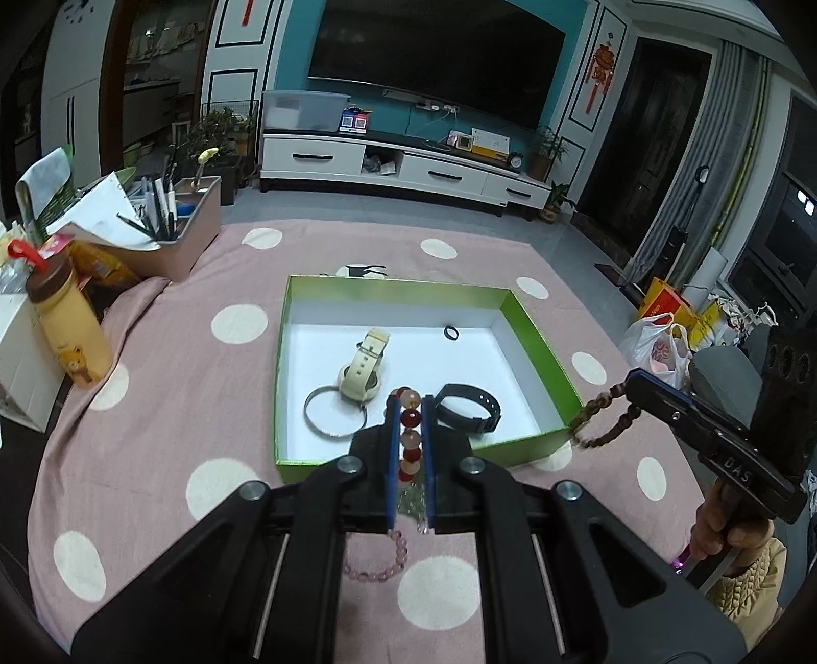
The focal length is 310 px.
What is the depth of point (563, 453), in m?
0.309
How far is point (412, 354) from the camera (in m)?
0.369
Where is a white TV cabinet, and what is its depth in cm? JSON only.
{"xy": [403, 170], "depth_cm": 176.9}
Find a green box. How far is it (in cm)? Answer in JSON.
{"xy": [536, 341], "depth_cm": 34.0}
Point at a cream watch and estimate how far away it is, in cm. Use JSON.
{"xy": [364, 368], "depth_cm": 26.8}
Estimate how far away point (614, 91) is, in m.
1.716
